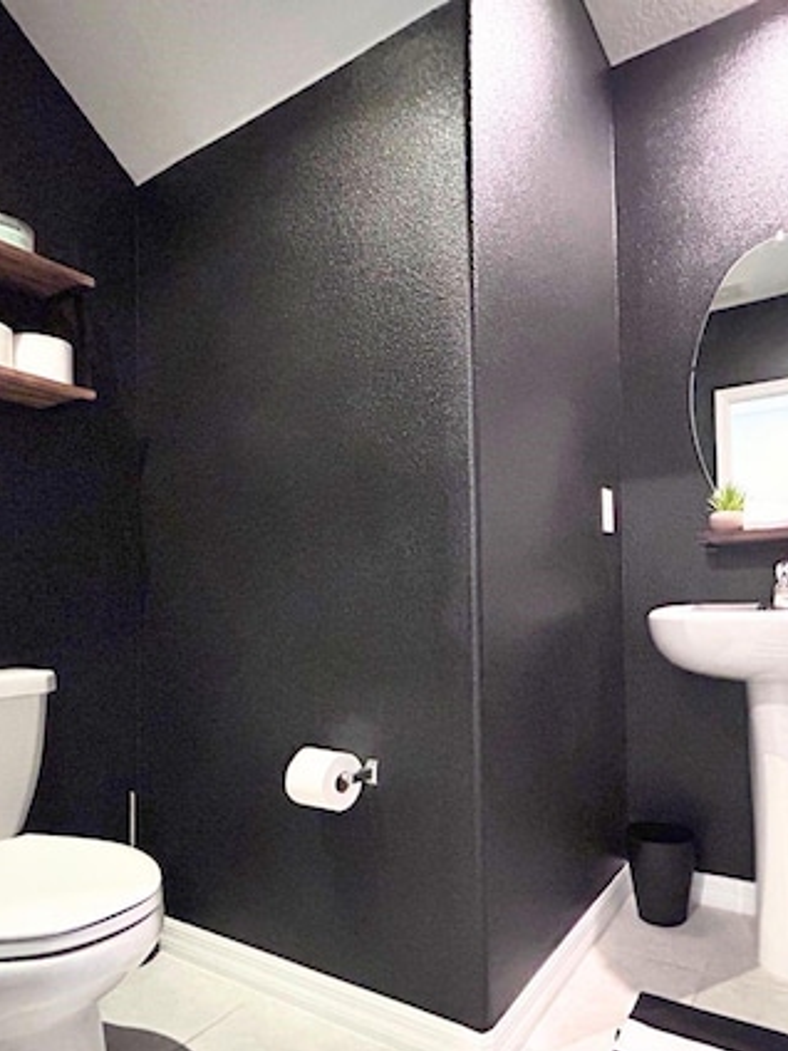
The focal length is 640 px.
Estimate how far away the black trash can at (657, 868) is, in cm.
167.4
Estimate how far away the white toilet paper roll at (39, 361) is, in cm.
141.2
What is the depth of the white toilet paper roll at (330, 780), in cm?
123.2
